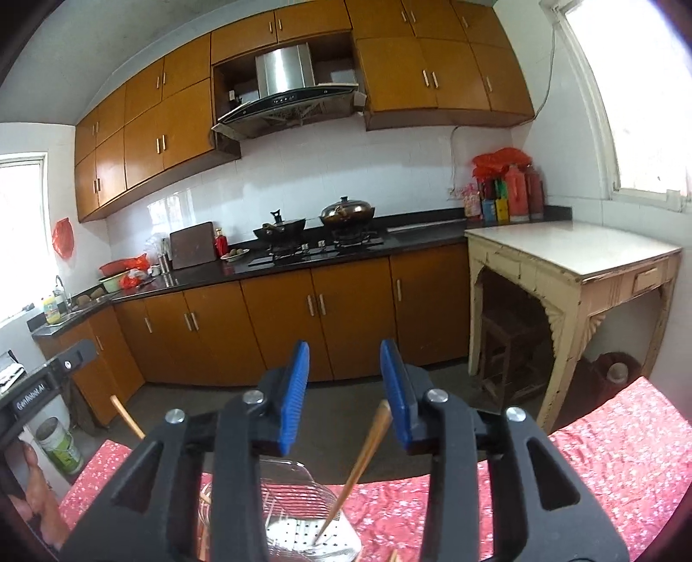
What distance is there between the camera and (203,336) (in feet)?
4.518

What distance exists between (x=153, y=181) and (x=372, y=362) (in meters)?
1.865

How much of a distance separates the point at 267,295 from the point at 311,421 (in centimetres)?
67.5

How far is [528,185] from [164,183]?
2514 millimetres

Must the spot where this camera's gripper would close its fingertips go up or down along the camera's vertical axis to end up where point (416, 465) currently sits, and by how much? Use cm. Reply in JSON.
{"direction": "down", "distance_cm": 68.6}

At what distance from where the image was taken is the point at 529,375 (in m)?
1.045

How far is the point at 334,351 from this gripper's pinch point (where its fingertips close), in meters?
1.300

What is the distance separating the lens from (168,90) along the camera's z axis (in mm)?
1122

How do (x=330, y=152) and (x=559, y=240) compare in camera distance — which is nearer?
(x=559, y=240)

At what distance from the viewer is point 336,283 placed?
127.1 centimetres

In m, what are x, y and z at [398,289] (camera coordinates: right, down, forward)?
(0.257, 0.036, 1.274)

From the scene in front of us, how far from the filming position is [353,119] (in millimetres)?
1553

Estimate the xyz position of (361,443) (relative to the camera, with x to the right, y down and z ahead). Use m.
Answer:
(0.072, 0.715, 1.019)

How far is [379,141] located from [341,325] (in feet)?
3.976

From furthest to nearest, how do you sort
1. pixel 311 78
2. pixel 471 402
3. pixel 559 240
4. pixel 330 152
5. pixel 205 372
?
pixel 330 152 → pixel 205 372 → pixel 311 78 → pixel 471 402 → pixel 559 240

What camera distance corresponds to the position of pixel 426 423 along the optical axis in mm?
68

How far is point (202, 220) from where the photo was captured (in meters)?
1.752

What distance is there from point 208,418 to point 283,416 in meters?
0.025

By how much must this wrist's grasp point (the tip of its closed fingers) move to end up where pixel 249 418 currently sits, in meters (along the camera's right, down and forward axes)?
(-0.029, 0.003, -0.063)

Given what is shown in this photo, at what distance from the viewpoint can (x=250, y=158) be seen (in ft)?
5.350

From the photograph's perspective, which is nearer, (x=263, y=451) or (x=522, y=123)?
(x=263, y=451)

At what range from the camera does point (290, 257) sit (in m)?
1.349

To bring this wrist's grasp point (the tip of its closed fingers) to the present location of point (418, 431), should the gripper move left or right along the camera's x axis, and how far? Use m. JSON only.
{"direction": "right", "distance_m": 0.019}

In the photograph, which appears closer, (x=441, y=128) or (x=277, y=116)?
(x=277, y=116)

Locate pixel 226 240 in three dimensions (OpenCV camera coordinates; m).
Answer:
(-0.840, -0.298, 1.747)

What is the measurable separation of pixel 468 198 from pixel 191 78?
6.653ft

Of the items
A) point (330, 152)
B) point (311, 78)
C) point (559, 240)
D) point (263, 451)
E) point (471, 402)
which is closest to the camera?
point (263, 451)
